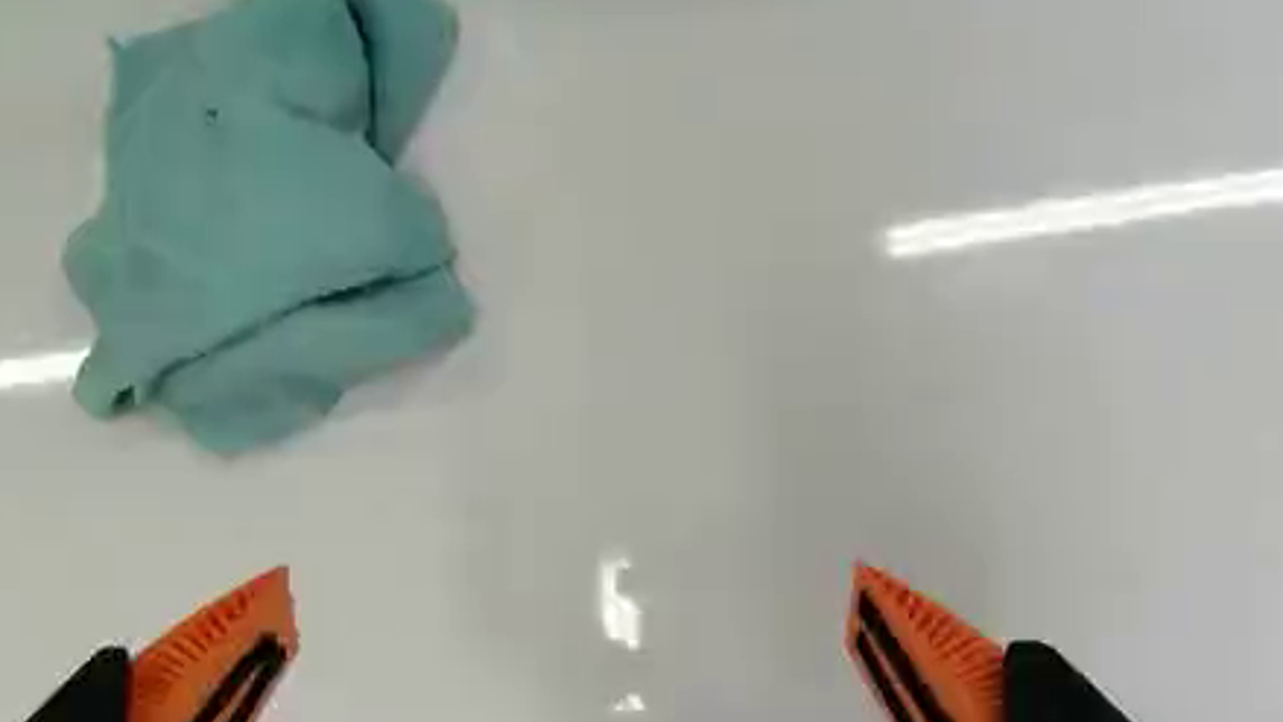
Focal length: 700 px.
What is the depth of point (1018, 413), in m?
0.280
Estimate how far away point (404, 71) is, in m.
0.350
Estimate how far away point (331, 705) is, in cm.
30.9
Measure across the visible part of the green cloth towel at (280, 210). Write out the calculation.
True span: about 17.3 cm
Edge pixels: (86, 222), (433, 201)
Apparent span = sqrt((433 - 86)^2 + (222 - 201)^2) = 348 px
